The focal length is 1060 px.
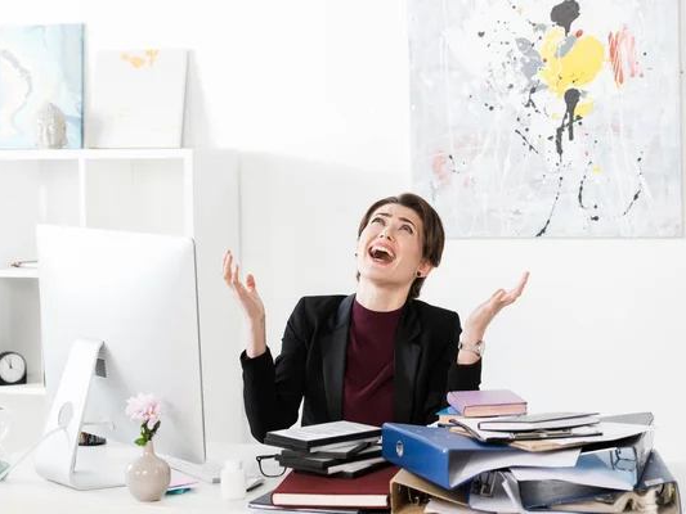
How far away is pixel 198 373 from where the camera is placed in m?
2.03

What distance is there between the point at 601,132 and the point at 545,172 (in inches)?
9.0

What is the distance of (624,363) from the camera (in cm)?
360

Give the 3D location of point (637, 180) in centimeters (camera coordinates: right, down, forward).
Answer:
(98, -25, 353)

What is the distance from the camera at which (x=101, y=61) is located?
401 cm

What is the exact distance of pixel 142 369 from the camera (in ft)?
6.92

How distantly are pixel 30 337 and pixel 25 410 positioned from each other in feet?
0.91

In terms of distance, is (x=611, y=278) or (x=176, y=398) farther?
(x=611, y=278)

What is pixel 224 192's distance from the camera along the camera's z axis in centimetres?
382

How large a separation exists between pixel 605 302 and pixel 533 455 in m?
1.91

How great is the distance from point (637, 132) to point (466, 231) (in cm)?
66

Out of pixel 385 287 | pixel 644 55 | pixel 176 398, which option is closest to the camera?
pixel 176 398

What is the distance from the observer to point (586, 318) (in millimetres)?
3632

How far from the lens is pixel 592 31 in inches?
140

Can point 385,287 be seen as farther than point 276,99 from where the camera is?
No

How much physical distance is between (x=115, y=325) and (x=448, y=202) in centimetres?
180

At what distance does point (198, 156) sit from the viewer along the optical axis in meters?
3.63

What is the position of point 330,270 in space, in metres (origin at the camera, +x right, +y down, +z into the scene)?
(-0.05, 0.05, 3.86)

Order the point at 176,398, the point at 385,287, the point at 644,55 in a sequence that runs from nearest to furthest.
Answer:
the point at 176,398 → the point at 385,287 → the point at 644,55

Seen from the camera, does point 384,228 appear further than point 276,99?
No

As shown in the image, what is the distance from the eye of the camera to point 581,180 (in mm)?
3585

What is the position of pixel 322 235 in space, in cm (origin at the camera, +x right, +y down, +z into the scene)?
(-7, -8, 386)

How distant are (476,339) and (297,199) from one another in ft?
5.14
